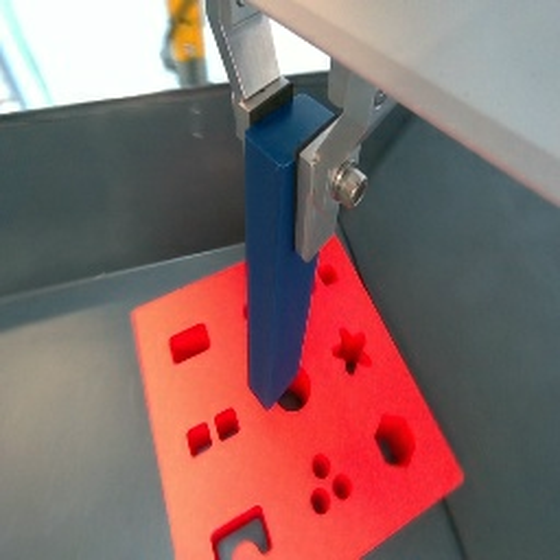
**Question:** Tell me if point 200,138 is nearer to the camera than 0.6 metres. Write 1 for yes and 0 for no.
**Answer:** 1

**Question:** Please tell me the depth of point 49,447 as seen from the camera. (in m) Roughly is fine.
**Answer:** 0.33

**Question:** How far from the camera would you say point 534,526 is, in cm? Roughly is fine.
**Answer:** 27

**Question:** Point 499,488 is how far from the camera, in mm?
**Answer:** 286

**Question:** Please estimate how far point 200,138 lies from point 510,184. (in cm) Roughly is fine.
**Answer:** 32

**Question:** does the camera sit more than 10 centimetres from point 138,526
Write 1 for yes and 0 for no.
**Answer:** 1

